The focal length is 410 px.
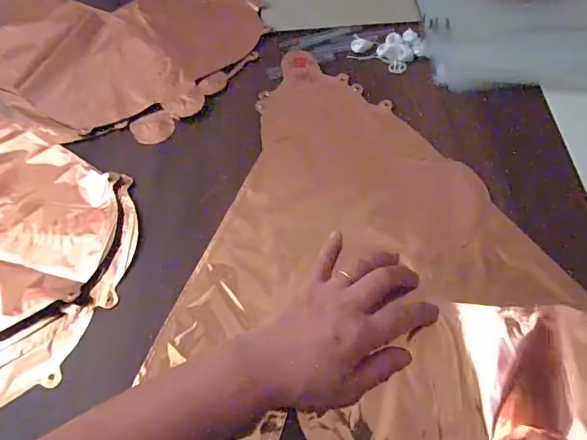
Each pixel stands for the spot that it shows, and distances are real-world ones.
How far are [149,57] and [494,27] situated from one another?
406mm

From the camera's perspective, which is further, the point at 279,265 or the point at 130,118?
the point at 130,118

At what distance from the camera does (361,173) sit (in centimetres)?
40.5

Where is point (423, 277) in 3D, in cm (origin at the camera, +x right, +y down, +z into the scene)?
(11.3, 5.0, 35.2)

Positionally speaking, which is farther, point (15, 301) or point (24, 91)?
point (24, 91)

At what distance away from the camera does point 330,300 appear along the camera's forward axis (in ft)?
1.033

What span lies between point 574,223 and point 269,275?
286 mm

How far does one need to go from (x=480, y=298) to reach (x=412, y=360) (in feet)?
0.261

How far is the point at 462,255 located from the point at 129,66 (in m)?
0.420

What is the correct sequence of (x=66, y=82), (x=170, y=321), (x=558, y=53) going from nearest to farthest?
(x=170, y=321) < (x=558, y=53) < (x=66, y=82)

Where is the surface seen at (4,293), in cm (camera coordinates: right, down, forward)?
(-23.7, 6.0, 37.5)

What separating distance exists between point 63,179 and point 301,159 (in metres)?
0.234

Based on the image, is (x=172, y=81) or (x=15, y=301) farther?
(x=172, y=81)

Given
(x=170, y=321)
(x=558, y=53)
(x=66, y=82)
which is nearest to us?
(x=170, y=321)

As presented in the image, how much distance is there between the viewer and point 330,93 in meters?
0.448

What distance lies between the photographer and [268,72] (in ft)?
1.545

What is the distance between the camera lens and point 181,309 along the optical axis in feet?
1.170

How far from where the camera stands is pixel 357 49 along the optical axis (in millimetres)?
469

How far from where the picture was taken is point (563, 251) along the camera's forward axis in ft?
1.157

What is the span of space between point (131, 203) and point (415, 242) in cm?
26.8

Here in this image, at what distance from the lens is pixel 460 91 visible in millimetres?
440

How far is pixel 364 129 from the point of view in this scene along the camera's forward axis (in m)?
0.426

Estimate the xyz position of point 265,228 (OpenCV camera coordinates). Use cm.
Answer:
(-2.5, 0.8, 38.6)
